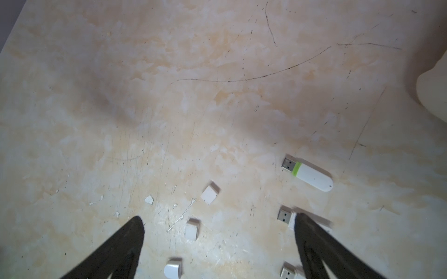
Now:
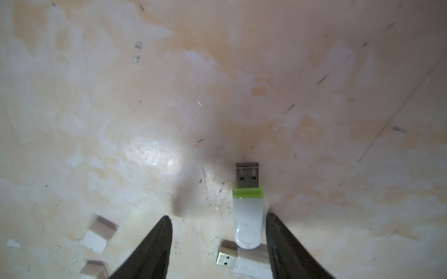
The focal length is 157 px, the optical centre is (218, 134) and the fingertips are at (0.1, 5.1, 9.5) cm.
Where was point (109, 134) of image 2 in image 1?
[235, 137]
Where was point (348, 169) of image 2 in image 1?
[345, 163]
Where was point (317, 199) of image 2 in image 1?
[333, 179]
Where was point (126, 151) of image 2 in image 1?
[240, 145]
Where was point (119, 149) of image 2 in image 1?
[237, 144]
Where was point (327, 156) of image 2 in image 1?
[333, 155]
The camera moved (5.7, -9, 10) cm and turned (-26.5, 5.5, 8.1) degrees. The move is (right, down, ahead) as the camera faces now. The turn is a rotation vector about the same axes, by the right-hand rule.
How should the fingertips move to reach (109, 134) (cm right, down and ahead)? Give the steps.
In image 1: (235, 137)
Lens distortion: small
Without the rotation = (235, 137) rotated by (26.5, -5.5, -8.1) degrees = (215, 58)
Disparity in x = 215 - 109 = 106 px
Pixels from centre = 215 - 218 = -3 px
Depth = (focal length × move right - pixels from centre × move ahead) / disparity = (157 × 5.7 - (-3) × 10) / 106 = (894.9 - (-30)) / 106 = 924.9 / 106 = 8.7 cm
Right of the camera = (x - centre x) × depth / focal length = (109 - 218) × 8.7 / 157 = -6.0 cm
Down from the camera = (y - centre y) × depth / focal length = (134 - 134) × 8.7 / 157 = 0.0 cm
From the fingertips = (right, down, depth) - fingertips = (-6.0, 0.0, 8.7) - (0.1, 5.1, 9.5) = (-6.1, -5.1, -0.8) cm
Is that point where the fingertips would close? no
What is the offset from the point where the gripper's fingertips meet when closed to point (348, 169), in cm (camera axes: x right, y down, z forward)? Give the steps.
In image 1: (345, 163)
Lens distortion: small
Without the rotation = (345, 163) rotated by (26.5, -5.5, -8.1) degrees = (325, 72)
Disparity in y = 72 - 169 = -97 px
Pixels from centre = 72 - 134 = -62 px
Depth = (focal length × move down - pixels from centre × move ahead) / disparity = (157 × (-9) - (-62) × 10) / (-97) = (-1413 - (-620)) / (-97) = -793 / (-97) = 8.2 cm
Right of the camera = (x - centre x) × depth / focal length = (348 - 218) × 8.2 / 157 = 6.8 cm
Down from the camera = (y - centre y) × depth / focal length = (169 - 134) × 8.2 / 157 = 1.8 cm
From the fingertips = (right, down, depth) - fingertips = (6.8, 1.8, 8.2) - (0.1, 5.1, 9.5) = (6.7, -3.3, -1.3) cm
Is that point where the fingertips would close? no
